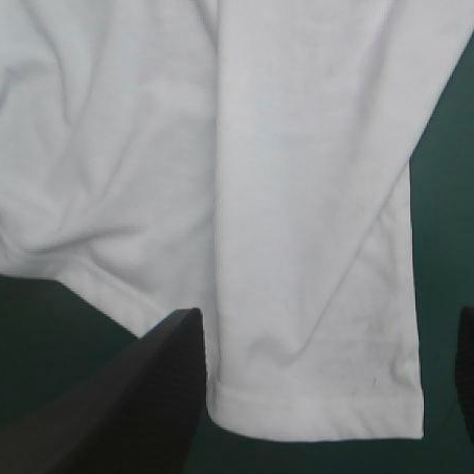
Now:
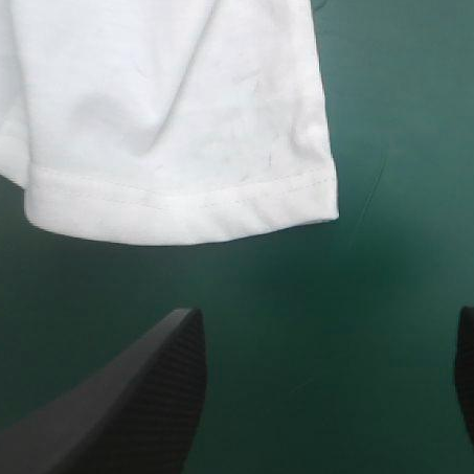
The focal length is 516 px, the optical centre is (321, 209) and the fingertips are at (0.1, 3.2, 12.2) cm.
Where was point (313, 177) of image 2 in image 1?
[406, 400]
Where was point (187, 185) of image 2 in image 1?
[314, 393]
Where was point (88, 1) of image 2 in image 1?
[264, 270]
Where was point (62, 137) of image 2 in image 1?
[240, 366]
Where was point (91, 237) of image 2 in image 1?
[251, 435]
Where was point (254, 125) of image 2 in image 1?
[365, 355]
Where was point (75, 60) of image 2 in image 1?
[252, 309]
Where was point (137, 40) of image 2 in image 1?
[292, 292]
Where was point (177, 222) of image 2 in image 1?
[305, 423]
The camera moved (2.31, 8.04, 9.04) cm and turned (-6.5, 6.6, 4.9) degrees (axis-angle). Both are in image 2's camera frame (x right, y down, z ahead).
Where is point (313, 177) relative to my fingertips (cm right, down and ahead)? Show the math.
Same point in image 1: (406, 400)
Lens distortion: small
Without the rotation = (406, 400) rotated by (6.5, -6.6, -4.9) degrees = (357, 329)
Shift in y = 329 − 177 = 152 px
Pixels from centre = 329 − 209 = 120 px
Depth = (focal length × move down − pixels from centre × move ahead) ÷ shift = (516 × 8.04 − 120 × 9.04) ÷ 152 = (4148.64 − 1084.8) ÷ 152 = 3063.84 ÷ 152 = 20.2 cm
Right of the camera = (x − centre x) × depth ÷ focal length = (313 − 321) × 20.2 ÷ 516 = -0.3 cm
Down from the camera = (y − centre y) × depth ÷ focal length = (177 − 209) × 20.2 ÷ 516 = -1.3 cm
From the fingertips = (right, down, depth) − fingertips = (-0.3, -1.3, 20.2) − (0.1, 3.2, 12.2) = (-0.4, -4.5, 8.0) cm
Between the fingers? no
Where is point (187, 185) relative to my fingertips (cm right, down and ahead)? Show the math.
Same point in image 1: (314, 393)
Lens distortion: small
Without the rotation = (314, 393) rotated by (6.5, -6.6, -4.9) degrees = (268, 333)
Shift in y = 333 − 185 = 148 px
Pixels from centre = 333 − 209 = 124 px
Depth = (focal length × move down − pixels from centre × move ahead) ÷ shift = (516 × 8.04 − 124 × 9.04) ÷ 148 = (4148.64 − 1120.96) ÷ 148 = 3027.68 ÷ 148 = 20.5 cm
Right of the camera = (x − centre x) × depth ÷ focal length = (187 − 321) × 20.5 ÷ 516 = -5.3 cm
Down from the camera = (y − centre y) × depth ÷ focal length = (185 − 209) × 20.5 ÷ 516 = -1.0 cm
From the fingertips = (right, down, depth) − fingertips = (-5.3, -1.0, 20.5) − (0.1, 3.2, 12.2) = (-5.4, -4.2, 8.3) cm
Between the fingers? no
